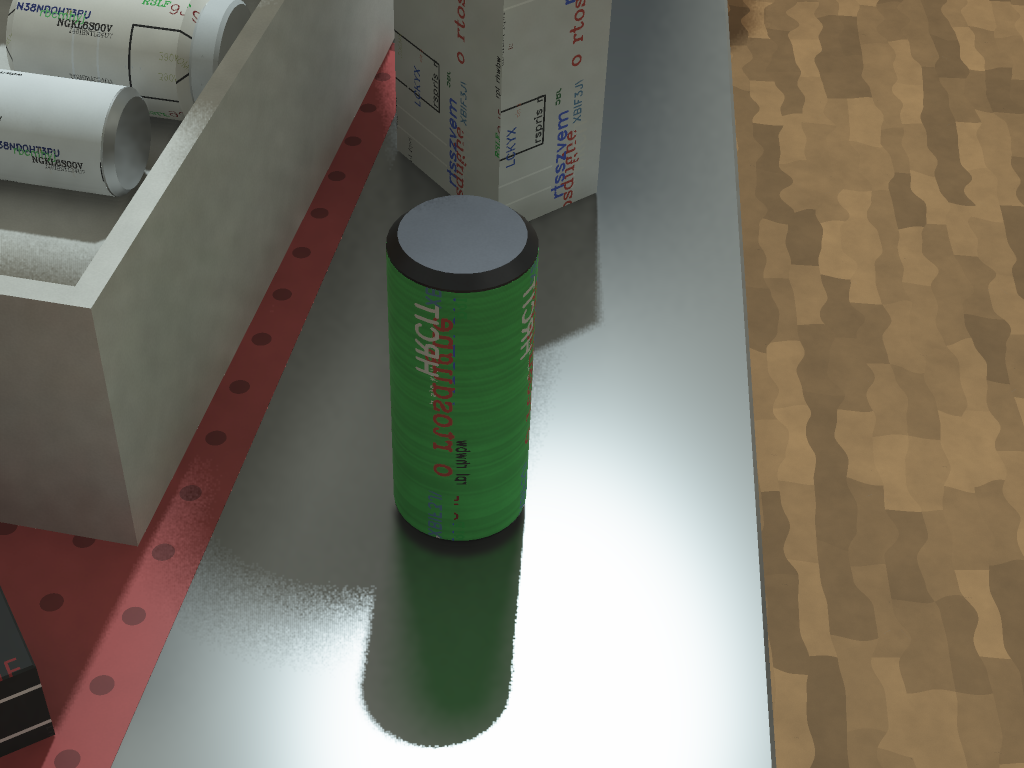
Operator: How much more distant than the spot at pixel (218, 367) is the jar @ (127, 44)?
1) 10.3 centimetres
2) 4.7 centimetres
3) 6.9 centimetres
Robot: 1) 10.3 centimetres
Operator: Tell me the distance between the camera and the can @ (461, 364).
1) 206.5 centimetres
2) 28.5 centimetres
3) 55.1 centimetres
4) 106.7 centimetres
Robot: 3) 55.1 centimetres
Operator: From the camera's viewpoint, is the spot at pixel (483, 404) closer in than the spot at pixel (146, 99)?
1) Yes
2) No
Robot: 1) Yes
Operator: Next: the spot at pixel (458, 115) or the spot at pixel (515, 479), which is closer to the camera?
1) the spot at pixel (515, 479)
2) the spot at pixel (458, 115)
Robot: 1) the spot at pixel (515, 479)
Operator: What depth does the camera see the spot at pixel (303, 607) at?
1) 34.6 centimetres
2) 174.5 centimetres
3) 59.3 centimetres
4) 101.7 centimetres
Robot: 3) 59.3 centimetres
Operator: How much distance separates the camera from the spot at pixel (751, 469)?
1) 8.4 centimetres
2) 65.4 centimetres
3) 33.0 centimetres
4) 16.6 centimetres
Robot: 2) 65.4 centimetres
